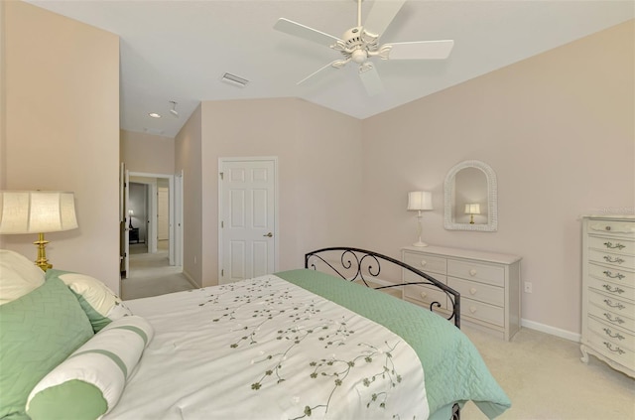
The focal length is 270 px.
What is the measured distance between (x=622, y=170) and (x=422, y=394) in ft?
9.32

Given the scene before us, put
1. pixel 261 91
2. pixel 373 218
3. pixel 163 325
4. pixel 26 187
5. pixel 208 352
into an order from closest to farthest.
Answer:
pixel 208 352
pixel 163 325
pixel 26 187
pixel 261 91
pixel 373 218

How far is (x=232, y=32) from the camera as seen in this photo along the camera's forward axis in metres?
2.43

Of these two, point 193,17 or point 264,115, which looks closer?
point 193,17

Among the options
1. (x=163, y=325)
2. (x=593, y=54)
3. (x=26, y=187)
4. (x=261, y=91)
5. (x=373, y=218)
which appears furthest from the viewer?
(x=373, y=218)

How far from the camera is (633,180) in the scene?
2.33 m

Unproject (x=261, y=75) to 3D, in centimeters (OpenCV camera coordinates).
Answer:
(-68, -163, 324)

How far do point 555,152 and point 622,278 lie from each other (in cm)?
136

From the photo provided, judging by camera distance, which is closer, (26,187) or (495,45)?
(26,187)

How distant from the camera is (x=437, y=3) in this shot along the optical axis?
2.07 meters

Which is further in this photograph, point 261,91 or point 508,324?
point 261,91

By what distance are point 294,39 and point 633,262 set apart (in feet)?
10.7

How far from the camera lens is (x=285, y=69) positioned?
307 cm

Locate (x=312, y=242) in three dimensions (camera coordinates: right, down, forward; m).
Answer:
(-0.09, 0.51, 4.15)

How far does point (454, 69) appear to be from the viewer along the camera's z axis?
10.1 feet

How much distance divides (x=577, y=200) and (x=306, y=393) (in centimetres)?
318

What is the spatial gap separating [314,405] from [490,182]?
3247 millimetres

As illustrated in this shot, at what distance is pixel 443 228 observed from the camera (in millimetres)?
3652

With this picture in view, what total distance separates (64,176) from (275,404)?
256 centimetres

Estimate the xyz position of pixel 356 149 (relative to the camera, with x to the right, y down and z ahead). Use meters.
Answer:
(0.70, -1.08, 4.75)

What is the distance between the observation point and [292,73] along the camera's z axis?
10.5 feet

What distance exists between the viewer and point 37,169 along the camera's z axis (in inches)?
82.9

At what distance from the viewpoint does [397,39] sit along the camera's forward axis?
8.17 ft
